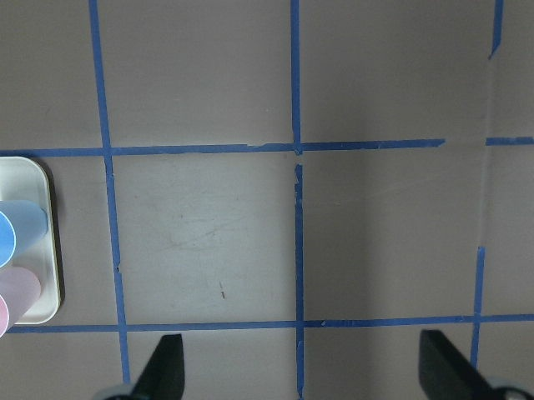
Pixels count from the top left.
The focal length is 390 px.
Q: Gripper needs to face the cup @ (22, 220). What's the shift across and up/down, in metres? Roughly is fine. Format: JSON Positive means right and down.
A: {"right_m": -0.31, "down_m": 0.00}
Q: Robot, how far forward along the gripper's pointing direction is the cup @ (22, 220) from your fingertips, in metres? Roughly is fine. Format: JSON
A: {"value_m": 0.30}
